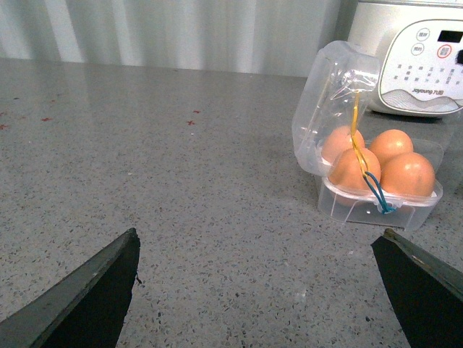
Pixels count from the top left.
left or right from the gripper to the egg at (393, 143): Right
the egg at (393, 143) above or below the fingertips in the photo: Above
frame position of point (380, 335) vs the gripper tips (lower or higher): Lower
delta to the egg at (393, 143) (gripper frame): 14.7 cm right, 3.9 cm down and 17.7 cm forward
